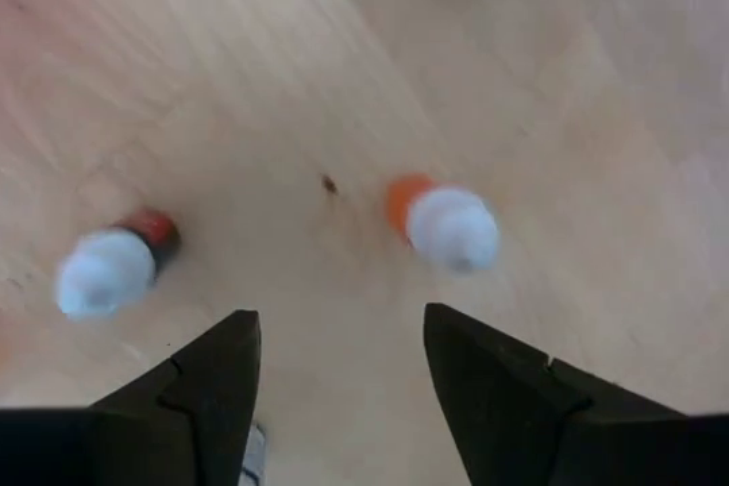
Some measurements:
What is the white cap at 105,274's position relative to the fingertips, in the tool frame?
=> To land the fingertips on the white cap at 105,274, translate the gripper 5.8 centimeters to the left, 1.1 centimeters up and 0.1 centimeters forward.
